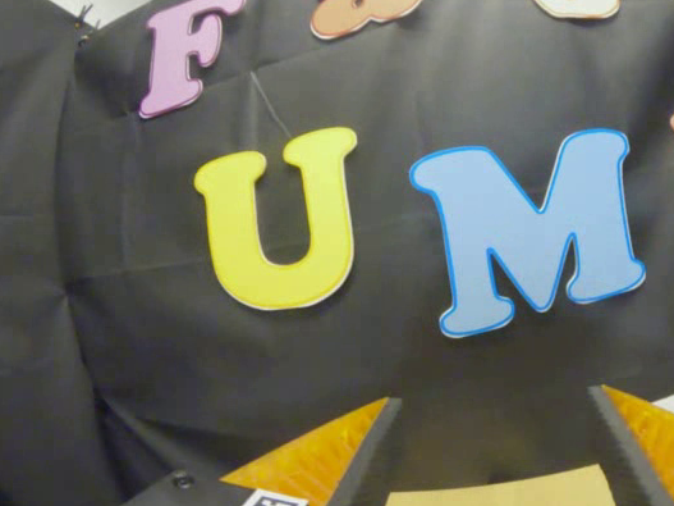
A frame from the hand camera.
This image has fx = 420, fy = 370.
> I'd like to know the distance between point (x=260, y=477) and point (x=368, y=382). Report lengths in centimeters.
52.2 cm
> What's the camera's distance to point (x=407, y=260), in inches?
22.7 in
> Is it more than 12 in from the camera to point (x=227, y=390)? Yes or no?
Yes
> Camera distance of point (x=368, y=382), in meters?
0.597 m
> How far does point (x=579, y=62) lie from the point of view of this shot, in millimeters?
460 mm
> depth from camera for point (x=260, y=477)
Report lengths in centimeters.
10.1 cm
